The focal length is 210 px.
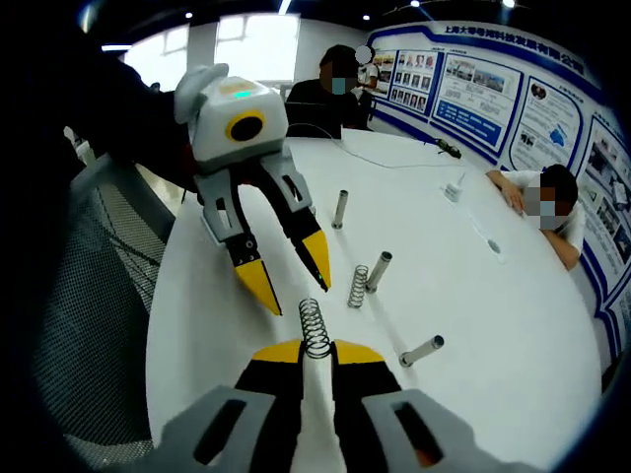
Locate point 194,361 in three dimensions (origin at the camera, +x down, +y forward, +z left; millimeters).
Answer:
(110, 145, 116)

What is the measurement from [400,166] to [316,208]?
34.9 centimetres

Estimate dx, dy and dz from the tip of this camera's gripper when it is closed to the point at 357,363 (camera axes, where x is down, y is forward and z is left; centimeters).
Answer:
(-1.0, -4.8, -1.2)

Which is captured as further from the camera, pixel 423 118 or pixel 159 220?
pixel 423 118

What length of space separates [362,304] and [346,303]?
1.8cm

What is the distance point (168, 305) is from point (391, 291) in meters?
0.260

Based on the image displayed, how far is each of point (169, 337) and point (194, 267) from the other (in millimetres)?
93

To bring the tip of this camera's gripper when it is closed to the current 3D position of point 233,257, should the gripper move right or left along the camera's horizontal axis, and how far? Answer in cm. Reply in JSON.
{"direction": "left", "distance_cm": 6.7}

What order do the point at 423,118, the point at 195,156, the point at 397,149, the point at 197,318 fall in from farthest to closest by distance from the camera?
the point at 423,118
the point at 397,149
the point at 197,318
the point at 195,156

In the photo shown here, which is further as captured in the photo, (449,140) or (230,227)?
(449,140)

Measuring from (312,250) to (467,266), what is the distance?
27.8 cm

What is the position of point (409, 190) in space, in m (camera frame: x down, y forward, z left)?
(-0.119, 0.425, -0.203)

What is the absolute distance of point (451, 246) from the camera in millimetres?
307

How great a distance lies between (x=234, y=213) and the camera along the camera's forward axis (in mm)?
147

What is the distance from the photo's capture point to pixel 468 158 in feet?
5.796

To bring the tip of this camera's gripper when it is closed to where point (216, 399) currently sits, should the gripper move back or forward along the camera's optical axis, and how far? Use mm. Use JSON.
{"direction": "back", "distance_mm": 80}

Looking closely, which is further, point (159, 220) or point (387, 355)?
point (159, 220)

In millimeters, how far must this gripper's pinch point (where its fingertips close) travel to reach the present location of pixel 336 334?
70

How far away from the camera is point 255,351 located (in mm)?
166

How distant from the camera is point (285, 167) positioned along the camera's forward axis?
0.168m

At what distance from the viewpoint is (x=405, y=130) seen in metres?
2.736

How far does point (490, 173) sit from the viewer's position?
72.3 centimetres

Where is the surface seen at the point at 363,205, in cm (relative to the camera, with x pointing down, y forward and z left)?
(-6.6, 35.4, -7.7)

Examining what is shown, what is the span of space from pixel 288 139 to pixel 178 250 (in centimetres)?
48.6

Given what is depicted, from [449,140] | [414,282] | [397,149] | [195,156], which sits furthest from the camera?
[449,140]

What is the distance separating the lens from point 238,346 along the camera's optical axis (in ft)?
0.546

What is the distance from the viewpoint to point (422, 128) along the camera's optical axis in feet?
7.771
